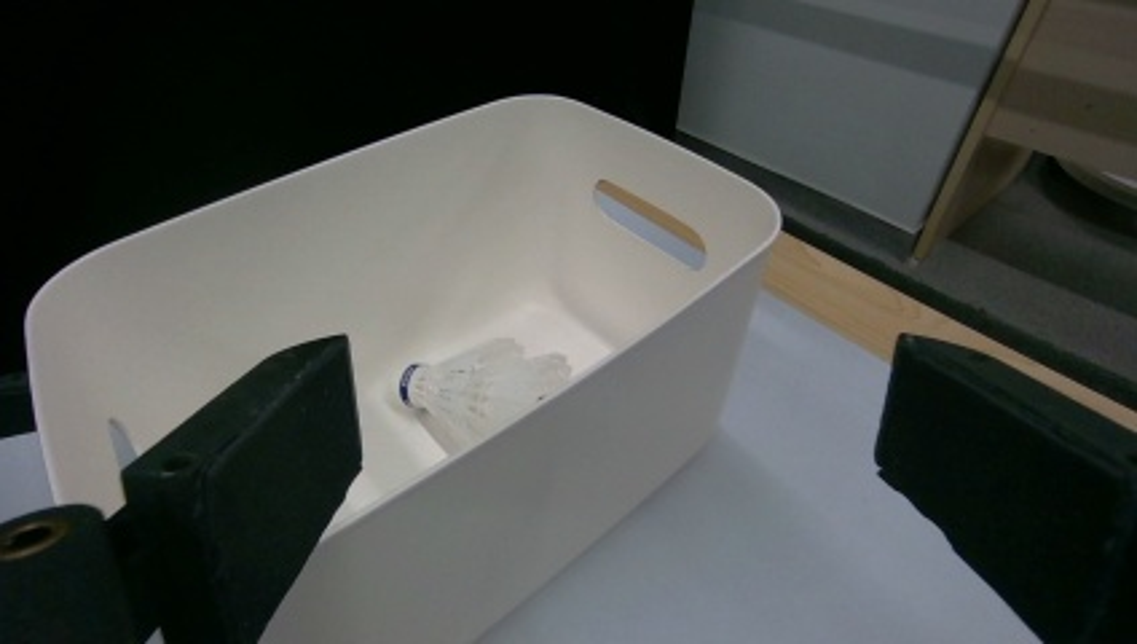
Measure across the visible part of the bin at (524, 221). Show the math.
True size ~ 21.9 cm
Edges: (343, 157), (511, 607)
Apparent size = sqrt((511 - 343)**2 + (607 - 157)**2) = 480 px
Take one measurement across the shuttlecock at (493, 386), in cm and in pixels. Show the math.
True size ~ 8.9 cm
Edges: (418, 409), (567, 364)
Apparent size = sqrt((567 - 418)**2 + (409 - 364)**2) = 156 px
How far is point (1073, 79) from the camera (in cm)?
102.3
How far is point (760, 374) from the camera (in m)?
0.363
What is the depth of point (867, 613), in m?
0.261
